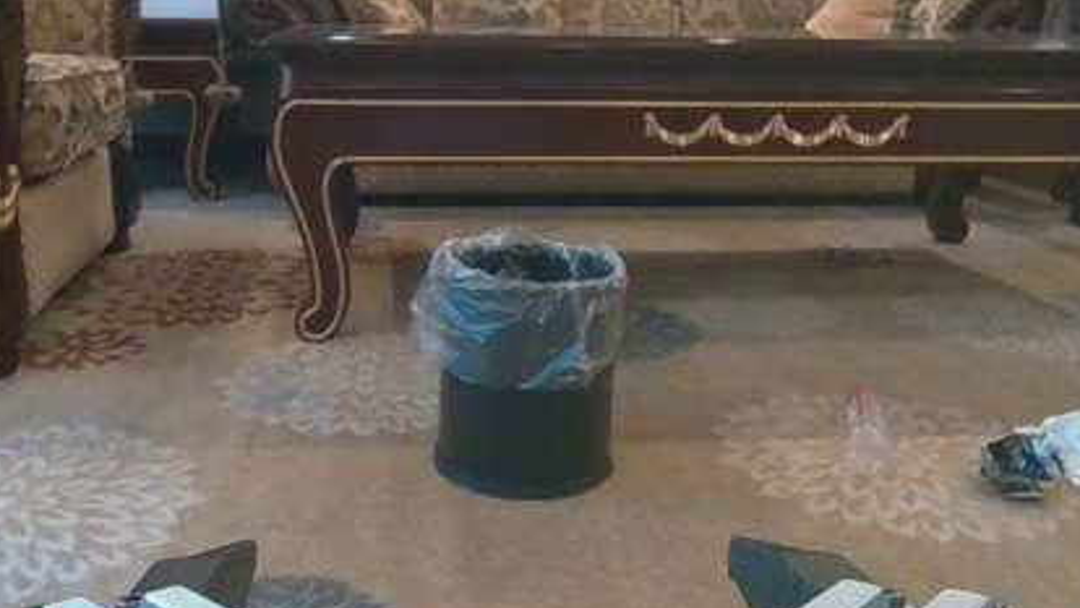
For a two-finger grasp, how wide is the trash bin?
Probably around 202 mm.

Okay, and how long is the trash bin?
Approximately 329 mm.

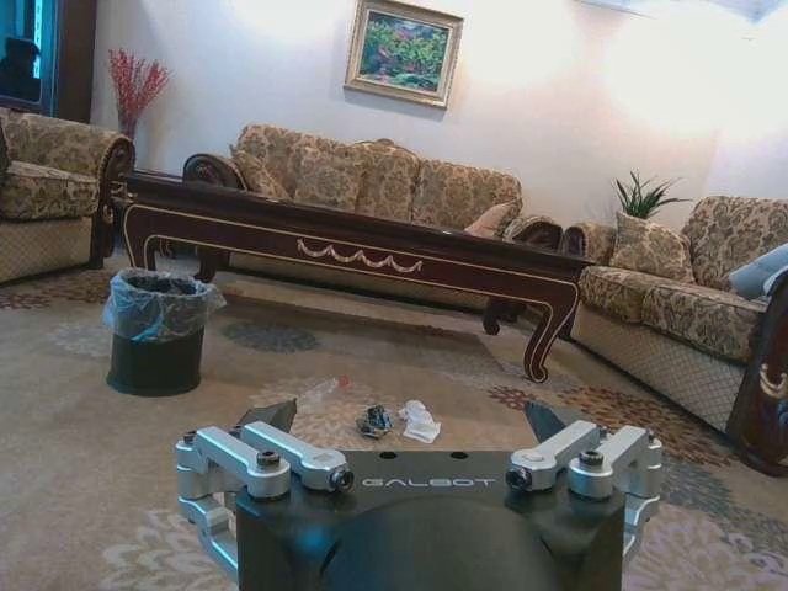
Okay, and how long is the small black trash bin?
Approximately 332 mm.

